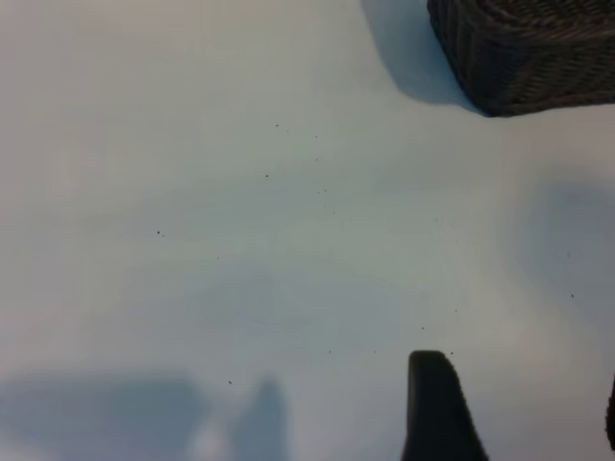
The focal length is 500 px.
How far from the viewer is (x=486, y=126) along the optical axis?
41.0 cm

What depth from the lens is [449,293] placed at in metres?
0.347

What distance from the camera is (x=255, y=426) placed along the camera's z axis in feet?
1.017

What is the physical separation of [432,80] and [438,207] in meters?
0.125

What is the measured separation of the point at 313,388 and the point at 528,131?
267mm

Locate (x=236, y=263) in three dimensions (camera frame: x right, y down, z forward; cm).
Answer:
(-5.5, 3.3, 35.6)

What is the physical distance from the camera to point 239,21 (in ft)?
1.517

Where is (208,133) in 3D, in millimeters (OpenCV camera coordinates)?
(-86, -69, 406)

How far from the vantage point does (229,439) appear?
307mm

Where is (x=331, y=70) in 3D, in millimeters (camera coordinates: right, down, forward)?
(15, -129, 436)

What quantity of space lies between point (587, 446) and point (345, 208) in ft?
0.710

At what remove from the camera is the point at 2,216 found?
1.223 feet

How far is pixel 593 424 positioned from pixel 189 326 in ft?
0.869

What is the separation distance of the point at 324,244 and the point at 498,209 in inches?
5.31

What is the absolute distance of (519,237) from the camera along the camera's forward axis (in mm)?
367

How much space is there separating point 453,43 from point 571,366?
25.5 centimetres

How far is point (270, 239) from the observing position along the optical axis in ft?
1.194

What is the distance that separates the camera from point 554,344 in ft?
1.093
